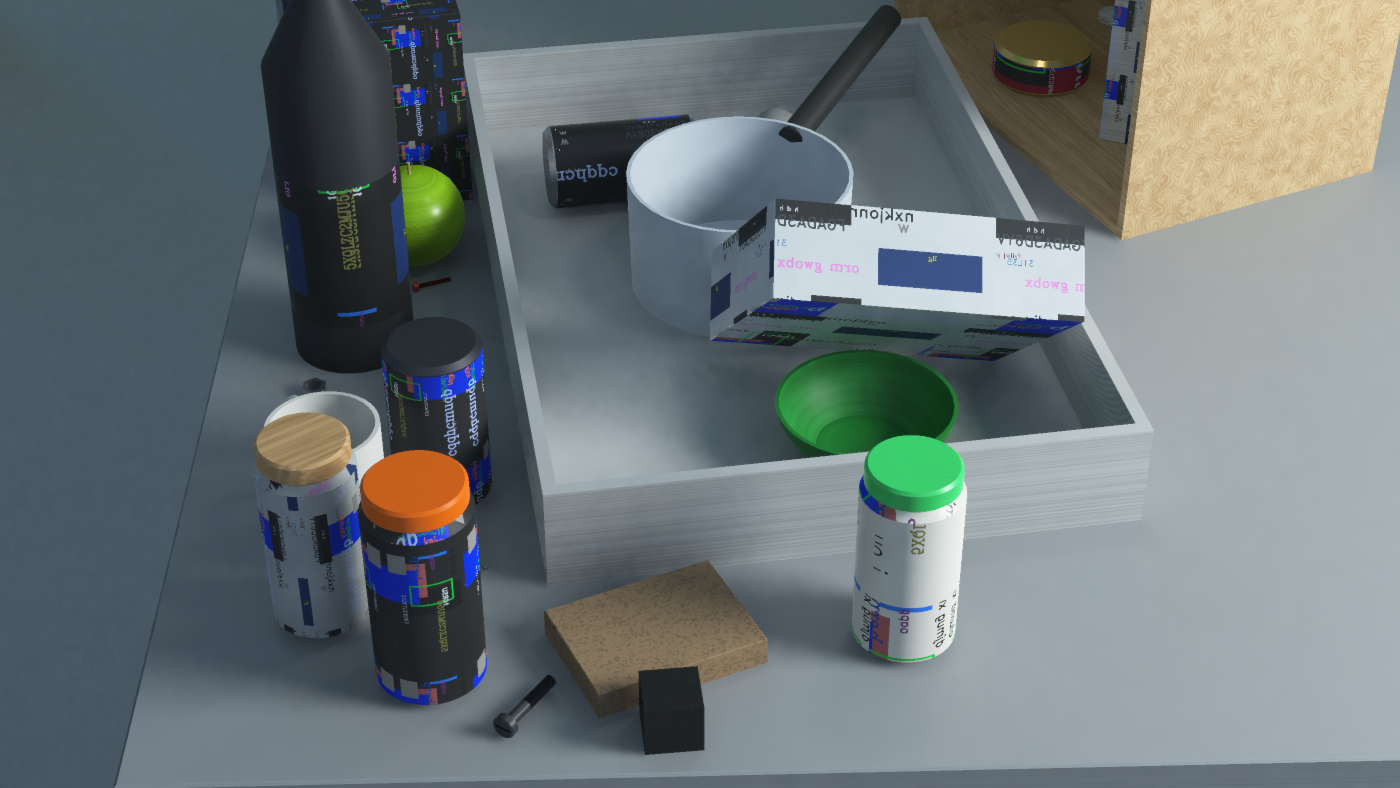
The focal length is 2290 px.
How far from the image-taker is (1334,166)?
1.885 meters

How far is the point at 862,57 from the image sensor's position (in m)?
1.833

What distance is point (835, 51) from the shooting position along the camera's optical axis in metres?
1.966

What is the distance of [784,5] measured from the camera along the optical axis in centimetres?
215.5

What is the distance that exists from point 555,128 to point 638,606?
0.527m

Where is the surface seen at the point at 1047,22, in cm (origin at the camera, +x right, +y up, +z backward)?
(30.8, 32.9, -203.4)

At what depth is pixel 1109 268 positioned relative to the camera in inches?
70.39

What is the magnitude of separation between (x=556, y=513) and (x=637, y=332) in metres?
0.292

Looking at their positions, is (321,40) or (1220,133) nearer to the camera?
(321,40)

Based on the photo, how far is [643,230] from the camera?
5.555ft

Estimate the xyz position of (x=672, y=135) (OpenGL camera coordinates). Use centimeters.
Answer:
(-2.1, 19.9, -177.0)

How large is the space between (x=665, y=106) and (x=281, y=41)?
494 mm

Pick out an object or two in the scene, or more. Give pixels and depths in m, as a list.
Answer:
- jar [311, 524]: 1.381 m

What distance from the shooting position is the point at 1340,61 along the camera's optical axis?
1.821 metres

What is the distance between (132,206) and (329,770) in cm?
220.5

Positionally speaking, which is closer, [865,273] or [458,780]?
[458,780]

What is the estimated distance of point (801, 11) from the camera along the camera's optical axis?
7.039 feet

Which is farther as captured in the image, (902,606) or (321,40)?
(321,40)
